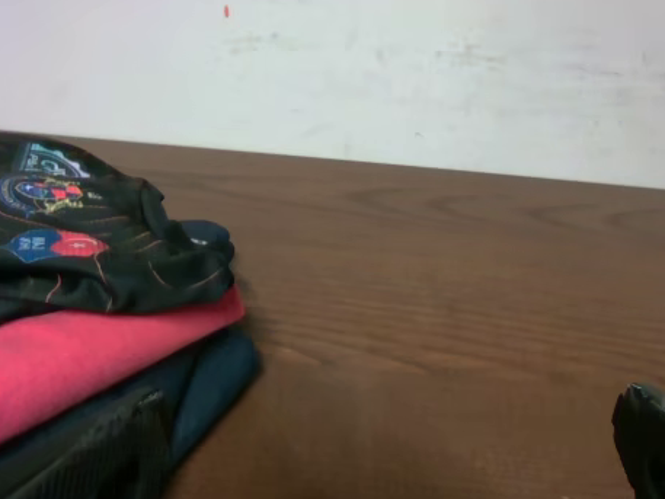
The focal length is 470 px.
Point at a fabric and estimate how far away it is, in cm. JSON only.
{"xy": [28, 368], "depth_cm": 18.0}
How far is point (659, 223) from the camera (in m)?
0.54
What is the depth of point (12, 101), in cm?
58.5
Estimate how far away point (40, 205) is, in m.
0.23
